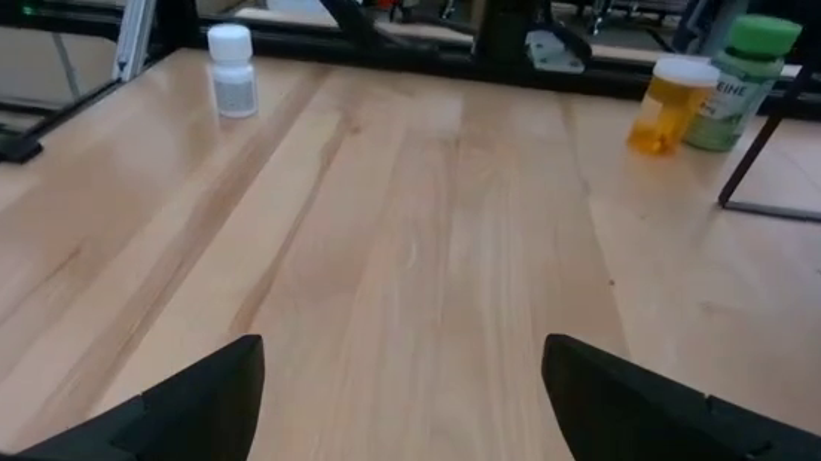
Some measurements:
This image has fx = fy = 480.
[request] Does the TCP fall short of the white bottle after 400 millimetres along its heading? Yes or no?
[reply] no
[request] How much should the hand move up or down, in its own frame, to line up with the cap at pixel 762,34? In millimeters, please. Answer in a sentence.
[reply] The up/down offset of the cap at pixel 762,34 from the tool axis, in gripper coordinates, is 95 millimetres up.
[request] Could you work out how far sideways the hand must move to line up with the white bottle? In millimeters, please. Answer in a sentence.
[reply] The lateral move that lines the hand up with the white bottle is 111 millimetres left.
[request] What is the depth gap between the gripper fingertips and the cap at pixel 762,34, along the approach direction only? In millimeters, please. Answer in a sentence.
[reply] Moving straight along its axis, the tool tip reaches the level of the cap at pixel 762,34 after 298 millimetres.
